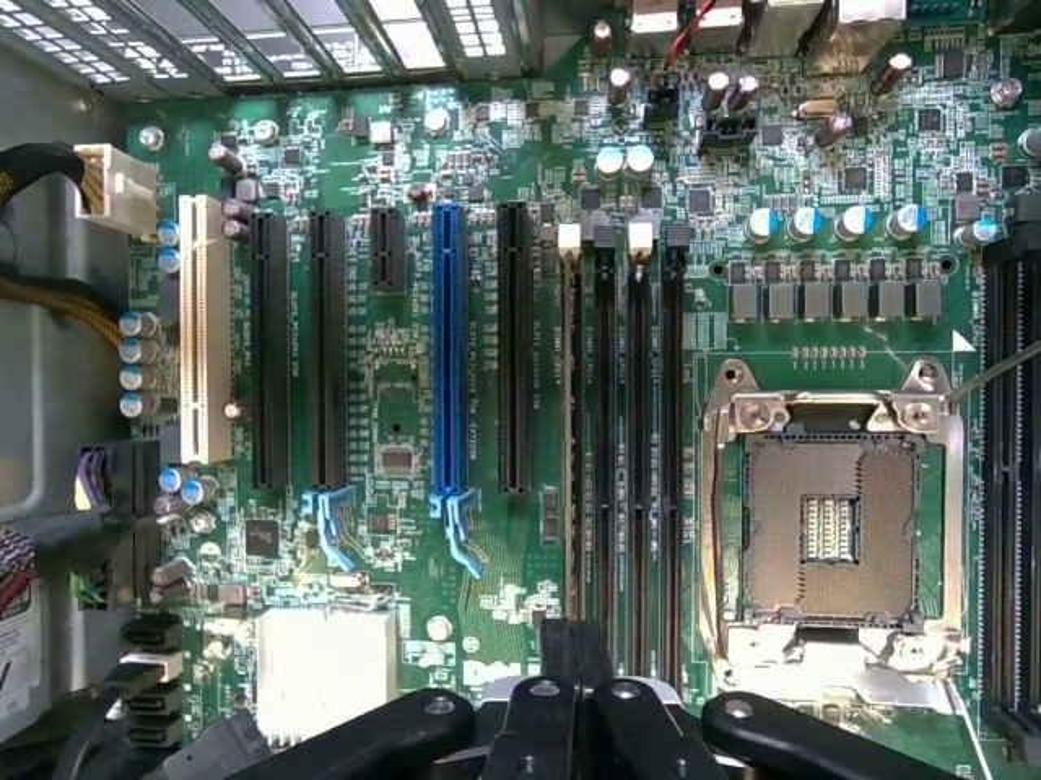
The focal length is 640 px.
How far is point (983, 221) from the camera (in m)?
0.182
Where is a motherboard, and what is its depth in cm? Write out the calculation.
Position in the image: (605, 340)
Edges: (127, 390), (1014, 390)
Apparent span = 1014 - 127 = 887 px
Real span ~ 28.0 cm
Distance = focal length * real span / apparent span = 640 * 28.0 / 887 = 20.2 cm
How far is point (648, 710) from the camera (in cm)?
10.2
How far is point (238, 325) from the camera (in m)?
0.216
